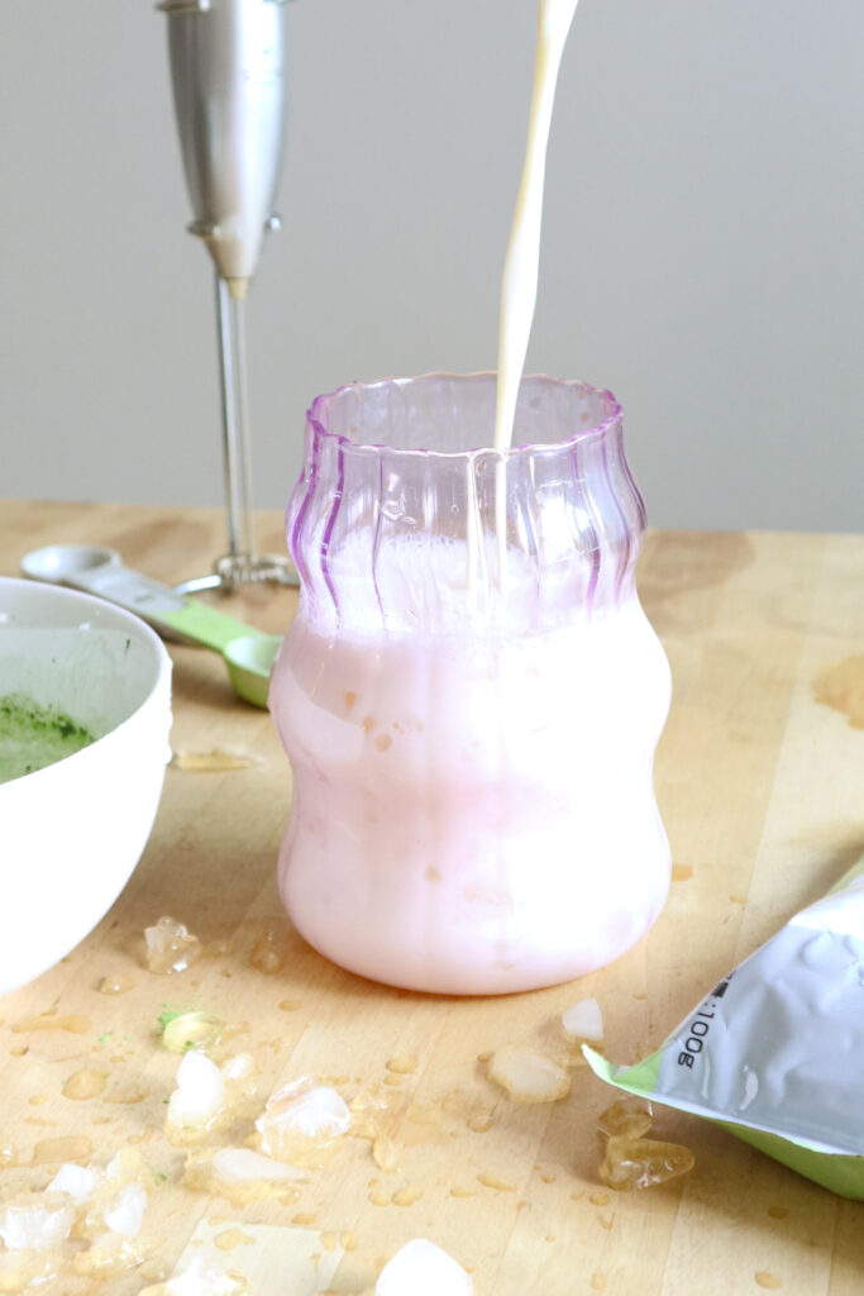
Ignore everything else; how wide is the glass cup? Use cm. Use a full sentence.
The real width of the glass cup is roughly 7.9 centimetres.
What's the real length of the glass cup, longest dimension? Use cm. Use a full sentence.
Tip to tip, the glass cup measures about 12.1 centimetres.
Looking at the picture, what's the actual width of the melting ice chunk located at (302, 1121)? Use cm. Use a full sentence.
To grasp the melting ice chunk located at (302, 1121), the gripper must open about 1.4 centimetres.
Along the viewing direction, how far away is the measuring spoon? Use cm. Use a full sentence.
In camera coordinates, the measuring spoon has a depth of 63.7 centimetres.
